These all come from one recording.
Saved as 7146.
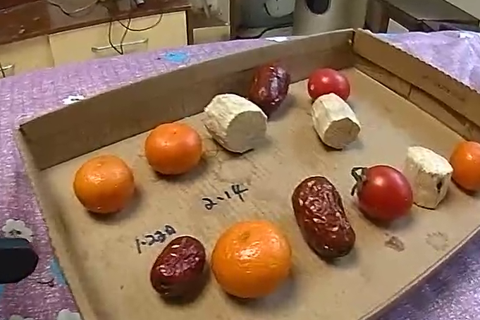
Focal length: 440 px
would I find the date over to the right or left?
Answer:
right
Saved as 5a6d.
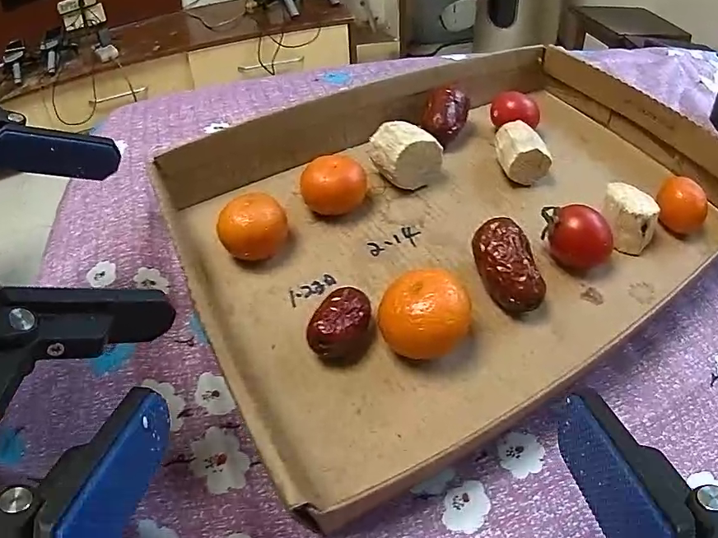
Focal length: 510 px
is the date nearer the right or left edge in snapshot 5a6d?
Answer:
right
